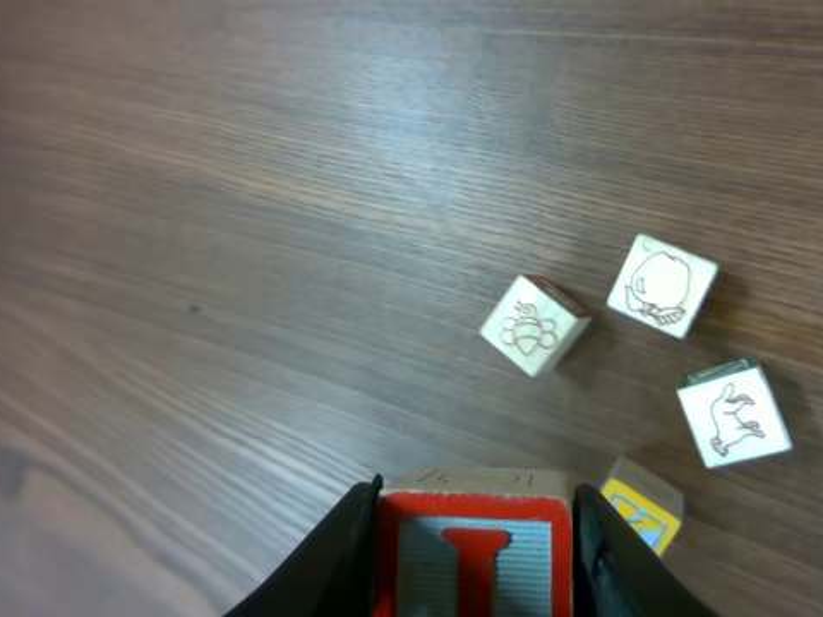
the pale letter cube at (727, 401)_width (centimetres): 3.0
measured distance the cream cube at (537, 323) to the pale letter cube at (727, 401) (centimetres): 7.4
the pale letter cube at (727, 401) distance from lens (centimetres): 19.5
